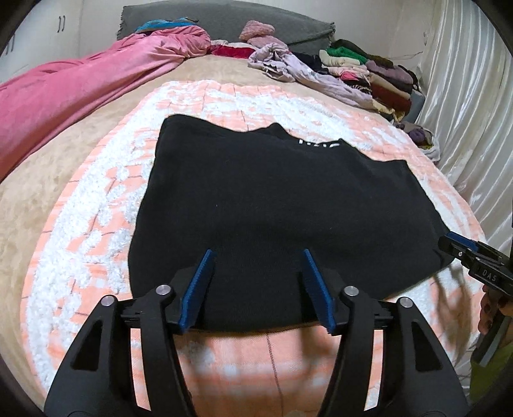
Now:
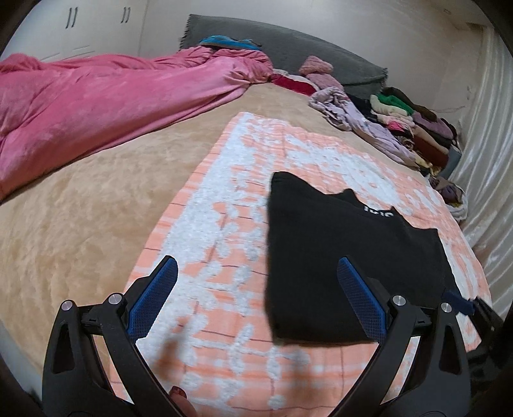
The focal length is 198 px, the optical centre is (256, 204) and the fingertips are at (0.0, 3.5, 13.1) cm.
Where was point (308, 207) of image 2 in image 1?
[212, 148]
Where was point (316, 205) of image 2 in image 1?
[225, 144]
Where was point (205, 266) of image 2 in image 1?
[86, 239]
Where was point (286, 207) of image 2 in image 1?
[178, 151]
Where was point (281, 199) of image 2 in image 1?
[172, 144]
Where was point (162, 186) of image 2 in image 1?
[66, 168]
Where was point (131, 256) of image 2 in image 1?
[33, 243]
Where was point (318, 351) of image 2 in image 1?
[225, 343]
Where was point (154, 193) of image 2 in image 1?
[59, 177]
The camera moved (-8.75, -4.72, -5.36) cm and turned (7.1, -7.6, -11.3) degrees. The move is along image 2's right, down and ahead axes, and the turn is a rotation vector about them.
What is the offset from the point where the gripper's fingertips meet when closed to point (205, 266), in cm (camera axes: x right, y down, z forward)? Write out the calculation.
Match in image 1: (86, 239)
Lens distortion: too large to triangulate
Depth ≈ 19.6 cm
Right of the camera ≈ -5.4 cm
Down from the camera ≈ 6.6 cm
From the fingertips = (right, down, depth) − fingertips = (-5.4, 6.6, 19.6) − (0.0, 3.5, 13.1) = (-5.4, 3.1, 6.5) cm
If I closed now, would that point be between the fingertips? no
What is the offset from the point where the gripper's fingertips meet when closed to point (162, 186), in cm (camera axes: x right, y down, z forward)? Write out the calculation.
Match in image 1: (66, 168)
Lens distortion: too large to triangulate
Depth ≈ 26.9 cm
Right of the camera ≈ -13.9 cm
Down from the camera ≈ -2.7 cm
From the fingertips = (right, down, depth) − fingertips = (-13.9, -2.7, 26.9) − (0.0, 3.5, 13.1) = (-13.9, -6.2, 13.8) cm
If I closed now, would that point be between the fingertips? no
